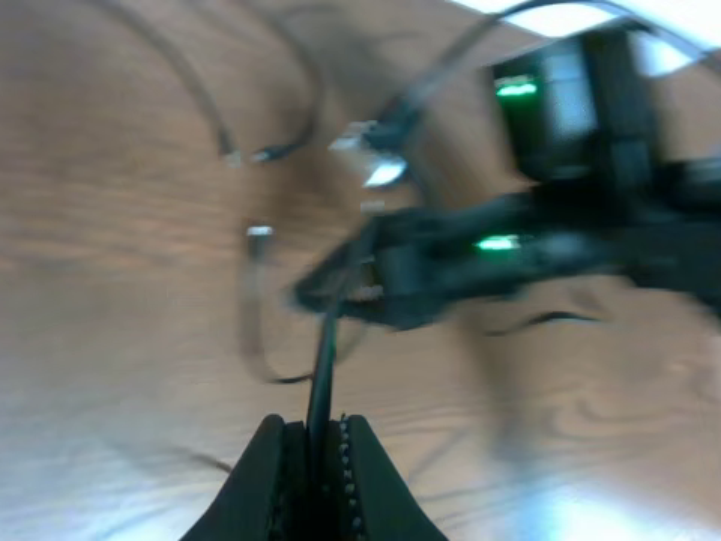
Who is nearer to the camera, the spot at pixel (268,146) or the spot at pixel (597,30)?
spot at pixel (597,30)
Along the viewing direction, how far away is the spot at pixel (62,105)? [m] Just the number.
0.352
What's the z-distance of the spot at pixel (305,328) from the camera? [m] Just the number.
0.443
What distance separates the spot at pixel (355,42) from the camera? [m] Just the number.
0.541
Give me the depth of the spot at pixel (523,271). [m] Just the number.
0.276
